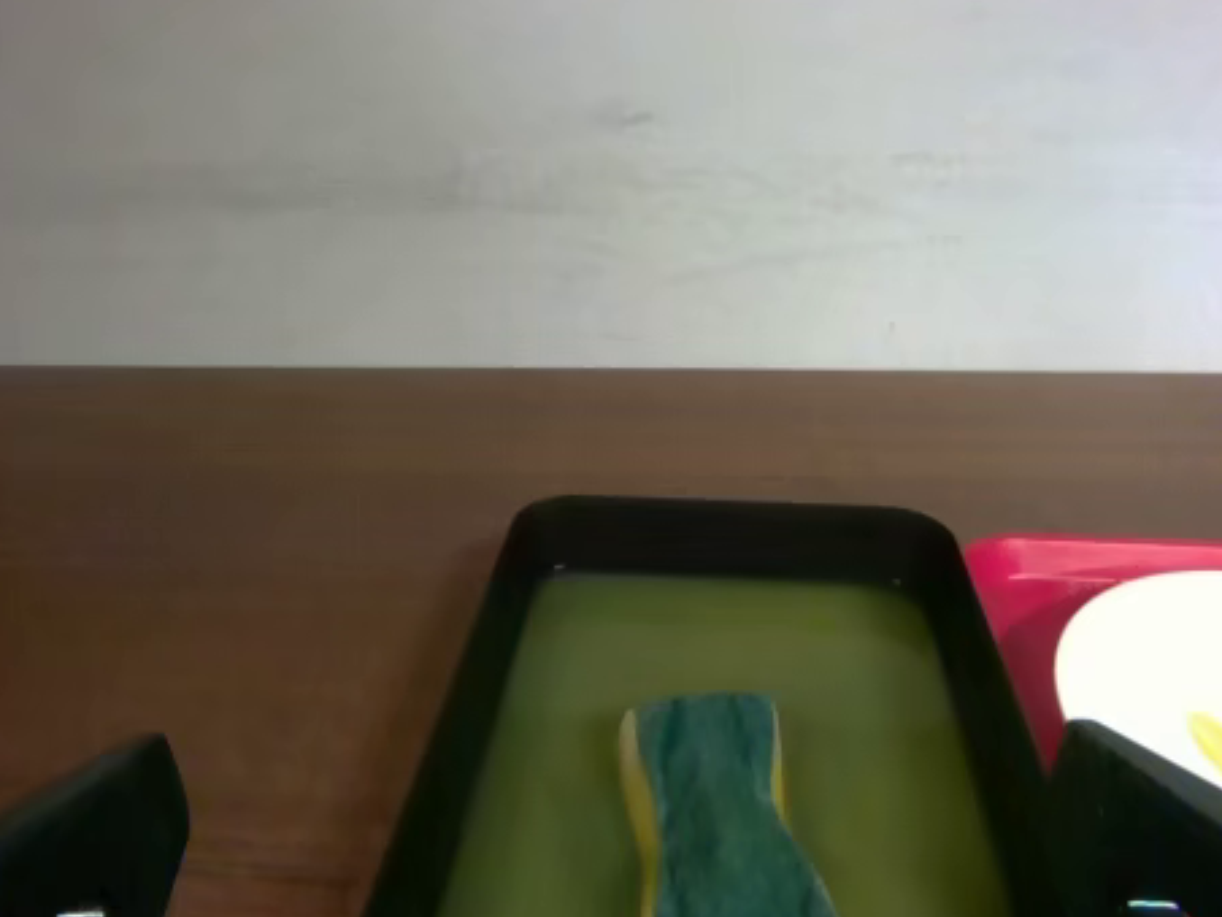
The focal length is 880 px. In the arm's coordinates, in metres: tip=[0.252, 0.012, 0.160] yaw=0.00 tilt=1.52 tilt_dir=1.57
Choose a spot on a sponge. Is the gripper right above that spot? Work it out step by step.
Sponge: pixel (723, 820)
Where the gripper would land: below the picture
Gap right in the picture: about 0.029 m
Gap up in the picture: about 0.109 m
Picture right, in the arm's axes = (cos(yaw), sin(yaw)) = (cos(0.00), sin(0.00)) = (1.000, 0.000)
Picture up, in the arm's axes = (-sin(yaw), cos(yaw)) = (0.000, 1.000)
Move = gap right * picture right + gap up * picture up = 0.029 * (1.000, 0.000) + 0.109 * (0.000, 1.000) = (0.029, 0.109) m
Goal = tip + move = (0.252, 0.012) + (0.029, 0.109) = (0.281, 0.121) m
Distance to move = sqrt(0.029^2 + 0.109^2) = 0.113 m
Lined up (within 0.02 m)? 0.113 >= 0.02, so no
